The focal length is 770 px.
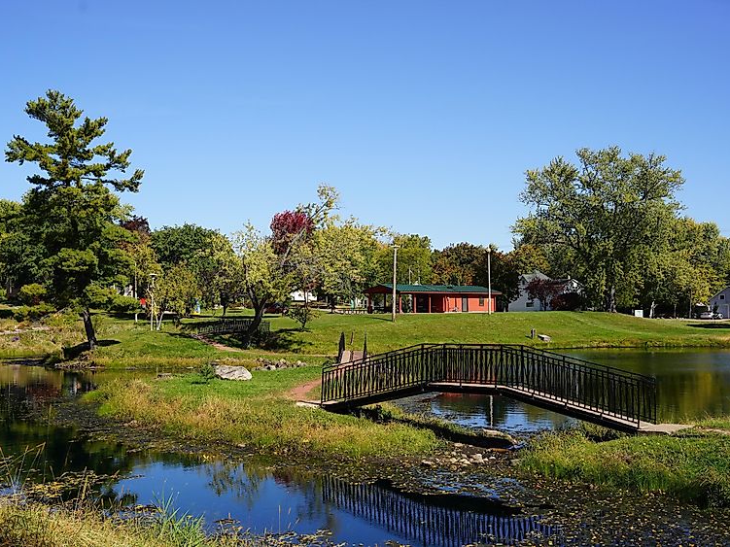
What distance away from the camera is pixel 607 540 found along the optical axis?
1292 centimetres

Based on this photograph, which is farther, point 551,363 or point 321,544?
point 551,363

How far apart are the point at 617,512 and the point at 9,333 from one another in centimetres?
5356

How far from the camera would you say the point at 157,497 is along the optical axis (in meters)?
16.2

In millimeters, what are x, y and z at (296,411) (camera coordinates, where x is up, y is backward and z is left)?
(-4138, -22922, 2040)

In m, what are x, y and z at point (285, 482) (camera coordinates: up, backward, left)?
(-4.79, -17.53, 1.83)

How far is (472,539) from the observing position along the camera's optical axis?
44.8ft

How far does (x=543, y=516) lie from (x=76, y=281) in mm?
40159

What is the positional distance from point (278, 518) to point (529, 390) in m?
9.29

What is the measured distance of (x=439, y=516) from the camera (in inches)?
593

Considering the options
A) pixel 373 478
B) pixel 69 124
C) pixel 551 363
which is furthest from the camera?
pixel 69 124

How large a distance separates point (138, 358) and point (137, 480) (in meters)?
30.3

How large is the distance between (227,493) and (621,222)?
68.5 meters

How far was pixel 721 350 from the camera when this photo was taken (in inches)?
2288

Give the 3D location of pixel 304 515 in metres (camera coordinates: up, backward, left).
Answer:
(-4.81, -15.20, 1.20)

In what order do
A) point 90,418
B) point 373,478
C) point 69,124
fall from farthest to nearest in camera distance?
1. point 69,124
2. point 90,418
3. point 373,478

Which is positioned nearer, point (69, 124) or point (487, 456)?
point (487, 456)

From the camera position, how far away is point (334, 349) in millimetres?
51454

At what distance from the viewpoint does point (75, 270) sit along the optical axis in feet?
153

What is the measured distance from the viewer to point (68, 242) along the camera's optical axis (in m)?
47.8

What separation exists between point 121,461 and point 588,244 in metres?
67.2

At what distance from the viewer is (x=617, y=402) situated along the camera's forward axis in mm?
29136
